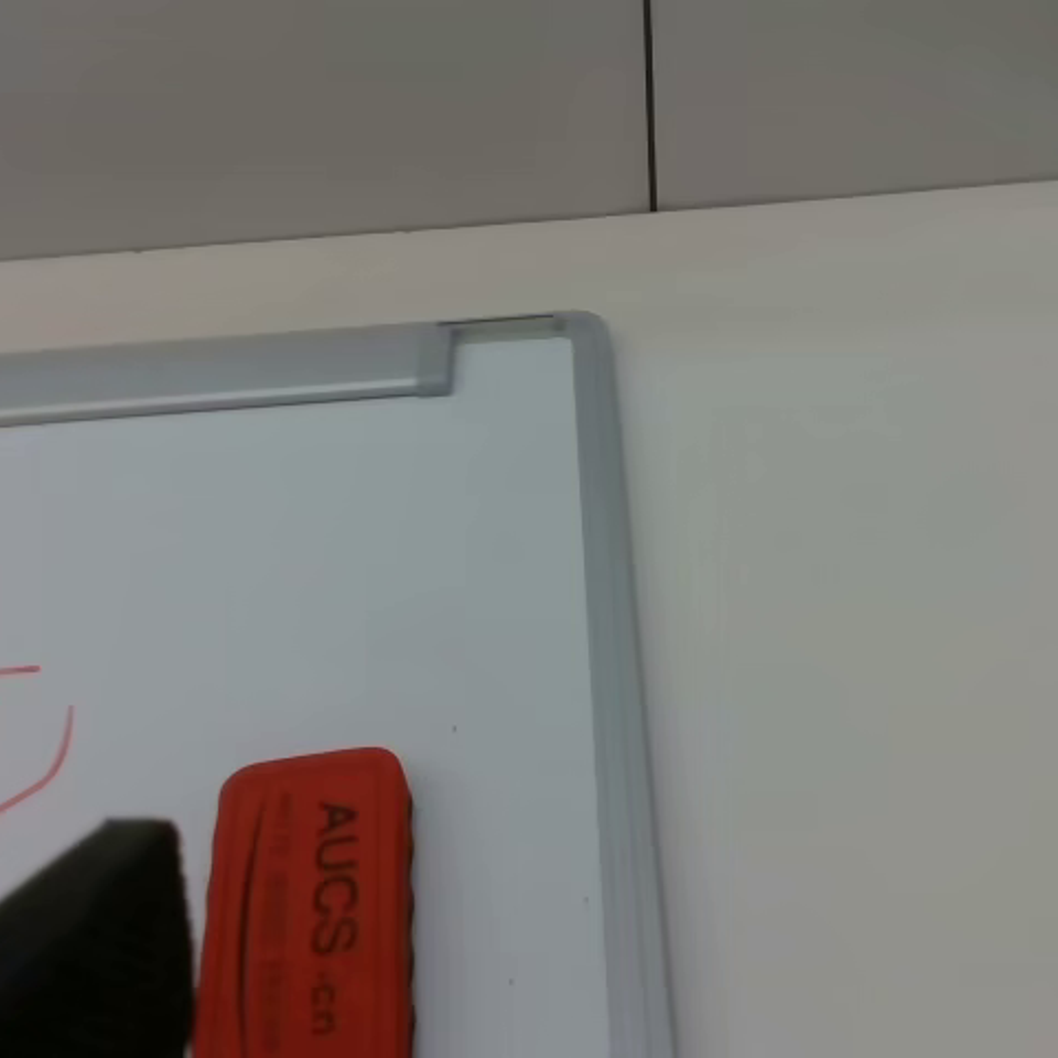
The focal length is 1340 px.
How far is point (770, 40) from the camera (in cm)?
58.6
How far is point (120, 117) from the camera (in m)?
0.59
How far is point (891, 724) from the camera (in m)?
0.44
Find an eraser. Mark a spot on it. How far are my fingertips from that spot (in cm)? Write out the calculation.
Where the fingertips would meet: at (639, 866), depth ≈ 12.0 cm
Eraser: at (314, 904), depth ≈ 38.6 cm
Forward = object depth - fingertip depth = 38.6 - 12.0 = 26.6 cm
Right of the fingertips ≈ -8.7 cm
Down from the fingertips ≈ 7.6 cm
Total distance = √(forward² + right² + down²) = √(26.6² + (-8.7)² + 7.6²) = 29.0 cm
